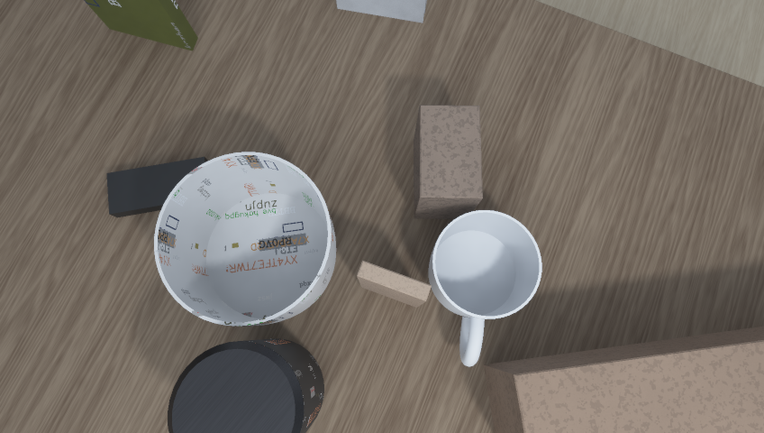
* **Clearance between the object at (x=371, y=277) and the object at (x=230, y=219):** 20 mm
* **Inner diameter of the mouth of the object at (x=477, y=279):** 70 mm
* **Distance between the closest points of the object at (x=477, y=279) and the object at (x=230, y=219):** 67 mm
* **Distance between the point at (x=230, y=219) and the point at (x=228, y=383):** 156 mm
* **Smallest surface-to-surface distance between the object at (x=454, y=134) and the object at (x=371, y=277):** 56 mm
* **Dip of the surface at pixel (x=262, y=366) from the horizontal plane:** 0°
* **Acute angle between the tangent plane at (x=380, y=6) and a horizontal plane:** 90°
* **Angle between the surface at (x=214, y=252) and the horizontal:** 0°
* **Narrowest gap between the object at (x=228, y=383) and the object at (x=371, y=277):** 62 mm
